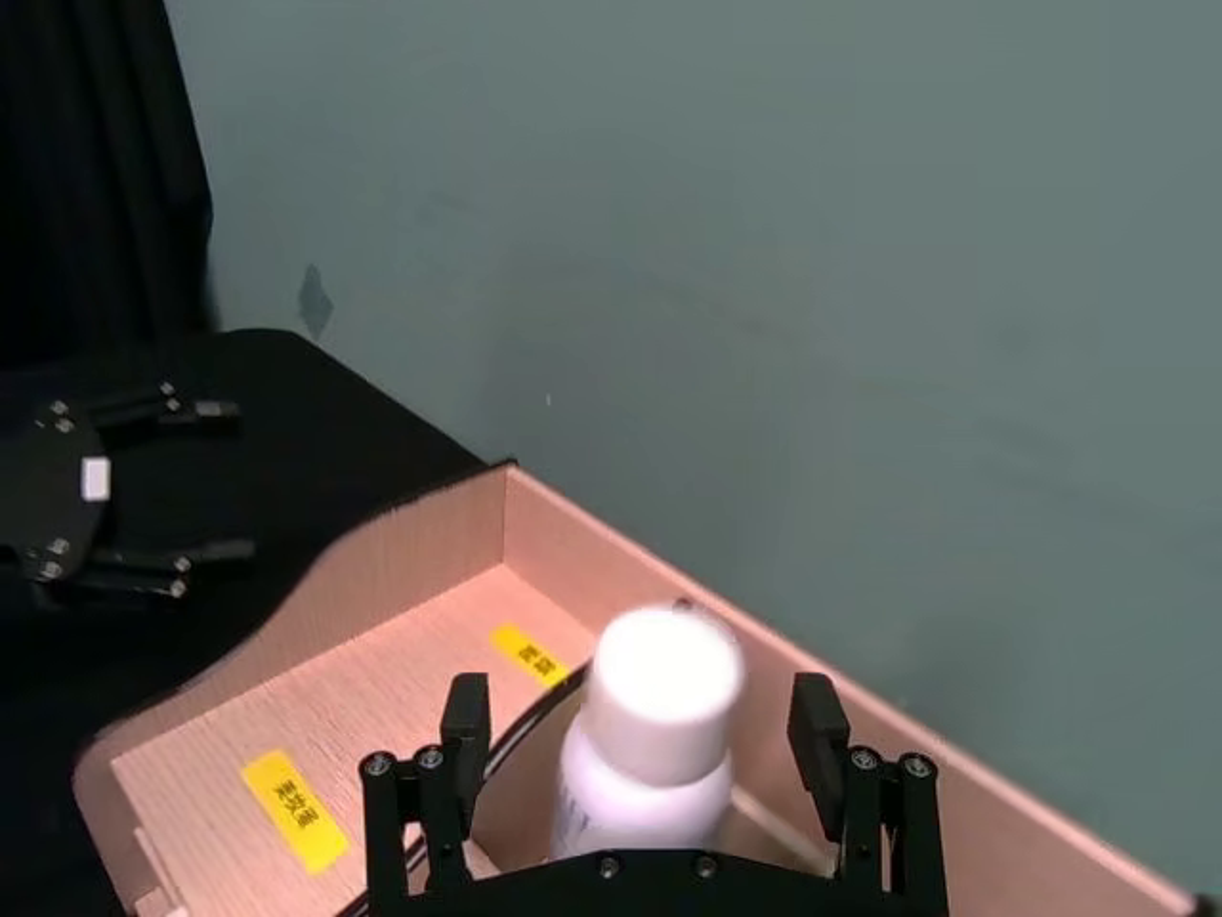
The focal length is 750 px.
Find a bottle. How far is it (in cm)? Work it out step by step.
Location: (646, 774)
Endpoints: (569, 727), (727, 745)
Apparent size = √((727 − 569)² + (745 − 727)²) = 159 px
Actual size ≈ 3.9 cm
Depth = focal length × actual size ÷ apparent size = 750 × 3.9 ÷ 159 = 18.4 cm
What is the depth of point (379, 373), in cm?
70.1
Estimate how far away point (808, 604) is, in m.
0.433
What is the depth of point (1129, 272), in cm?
27.7
